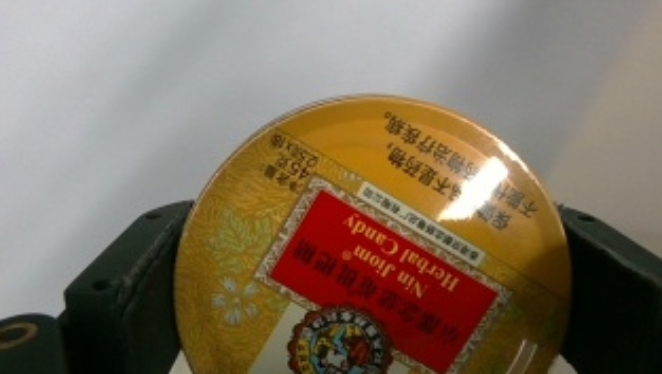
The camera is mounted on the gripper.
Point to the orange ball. no orange ball in this image
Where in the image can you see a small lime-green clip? can't see any small lime-green clip
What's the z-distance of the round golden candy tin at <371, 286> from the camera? ~7.8 centimeters
